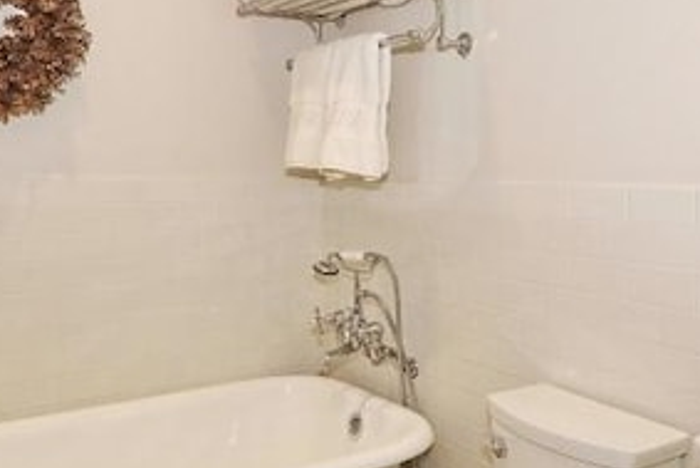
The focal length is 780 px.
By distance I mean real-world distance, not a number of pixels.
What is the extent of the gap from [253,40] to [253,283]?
82 centimetres

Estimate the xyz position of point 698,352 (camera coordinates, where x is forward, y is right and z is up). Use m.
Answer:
(1.53, 0.71, -0.24)

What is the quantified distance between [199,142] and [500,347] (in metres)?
1.19

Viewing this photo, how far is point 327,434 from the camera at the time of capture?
2455 mm

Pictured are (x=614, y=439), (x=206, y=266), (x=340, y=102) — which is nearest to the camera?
(x=614, y=439)

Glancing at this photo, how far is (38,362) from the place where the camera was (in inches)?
92.6

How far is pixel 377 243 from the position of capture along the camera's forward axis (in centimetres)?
252

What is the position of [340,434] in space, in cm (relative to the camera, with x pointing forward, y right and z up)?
(241, -2, -60)

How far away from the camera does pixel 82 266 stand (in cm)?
239

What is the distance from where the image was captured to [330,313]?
2.75 meters

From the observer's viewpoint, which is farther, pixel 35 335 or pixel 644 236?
pixel 35 335

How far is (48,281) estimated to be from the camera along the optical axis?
2.35m

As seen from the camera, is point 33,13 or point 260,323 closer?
point 33,13

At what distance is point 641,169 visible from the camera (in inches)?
64.4

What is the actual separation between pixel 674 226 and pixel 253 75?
156cm

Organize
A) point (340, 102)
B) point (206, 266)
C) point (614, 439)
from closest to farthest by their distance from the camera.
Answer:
point (614, 439)
point (340, 102)
point (206, 266)

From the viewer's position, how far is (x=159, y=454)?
2.37 meters

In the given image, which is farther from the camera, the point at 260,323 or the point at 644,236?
the point at 260,323

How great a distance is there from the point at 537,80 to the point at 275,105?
3.58ft

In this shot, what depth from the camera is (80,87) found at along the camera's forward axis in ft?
7.72

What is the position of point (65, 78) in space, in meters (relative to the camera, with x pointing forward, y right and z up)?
(2.29, -0.81, 0.45)

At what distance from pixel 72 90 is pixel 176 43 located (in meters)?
0.36

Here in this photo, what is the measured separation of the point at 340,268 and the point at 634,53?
1.20m
